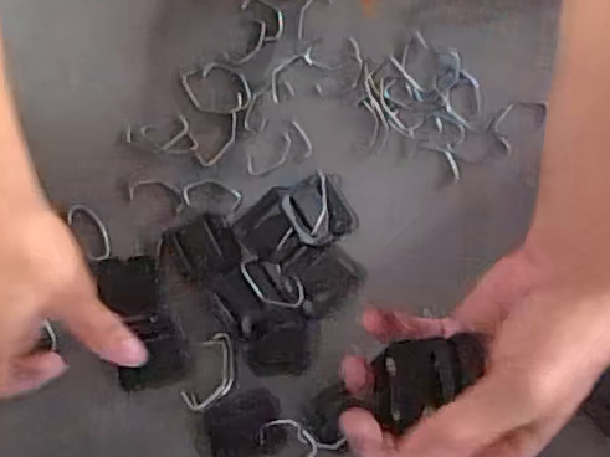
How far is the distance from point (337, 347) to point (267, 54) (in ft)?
0.590

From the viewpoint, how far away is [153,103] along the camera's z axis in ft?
1.375

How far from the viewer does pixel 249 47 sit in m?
0.426

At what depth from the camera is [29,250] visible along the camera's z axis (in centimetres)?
31.2

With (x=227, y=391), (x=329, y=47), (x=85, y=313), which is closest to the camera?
(x=85, y=313)

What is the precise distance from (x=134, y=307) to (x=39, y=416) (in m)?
0.075

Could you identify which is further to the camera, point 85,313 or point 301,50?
point 301,50

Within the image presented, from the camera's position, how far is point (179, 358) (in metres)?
0.385

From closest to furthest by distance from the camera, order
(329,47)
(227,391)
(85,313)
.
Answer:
(85,313) → (227,391) → (329,47)

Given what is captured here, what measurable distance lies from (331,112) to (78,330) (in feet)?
0.613

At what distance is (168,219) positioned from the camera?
0.403m

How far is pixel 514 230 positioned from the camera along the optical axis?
0.399m

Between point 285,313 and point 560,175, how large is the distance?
172 millimetres

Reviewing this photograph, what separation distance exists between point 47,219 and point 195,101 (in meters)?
0.136

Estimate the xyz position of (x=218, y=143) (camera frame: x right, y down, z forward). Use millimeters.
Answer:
(-51, -50, 413)

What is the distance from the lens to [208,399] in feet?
1.249

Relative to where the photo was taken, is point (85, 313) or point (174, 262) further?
point (174, 262)

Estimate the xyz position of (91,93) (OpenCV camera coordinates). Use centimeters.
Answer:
(-12.7, -8.0, 42.0)

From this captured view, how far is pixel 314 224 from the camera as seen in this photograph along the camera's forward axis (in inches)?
15.49

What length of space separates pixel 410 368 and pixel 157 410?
0.498ft

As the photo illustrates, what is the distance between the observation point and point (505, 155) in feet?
1.338

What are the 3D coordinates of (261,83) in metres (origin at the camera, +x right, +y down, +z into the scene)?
(-0.026, -0.087, 0.420)
